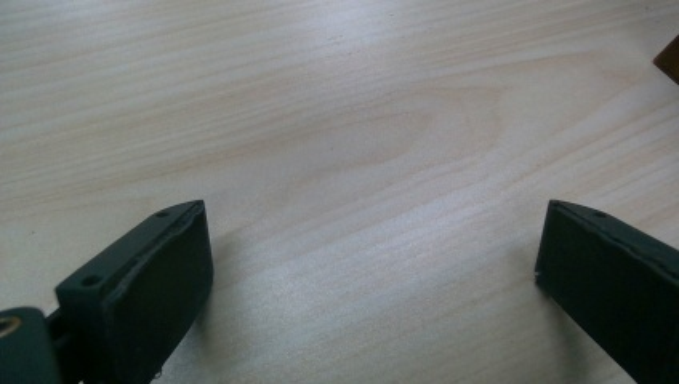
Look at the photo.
**Please give distance of the surface at [303, 199] from the surface at [265, 250]. Tell me briefly.**
roughly 2.0 cm

**What is the distance between the camera and the surface at [303, 199]? Tell me briefly.**
Looks like 11.3 cm.

**How far is the surface at [554, 362] to the surface at [237, 69]? Tell me briefly.**
14.3 cm or so.

**Work out how much farther the surface at [237, 69] lies from the camera than the surface at [265, 250] does. Tell me briefly.**
Estimated 3.3 cm.

**Say the depth of the surface at [554, 362]. Tell me briefly.**
About 9.1 cm.

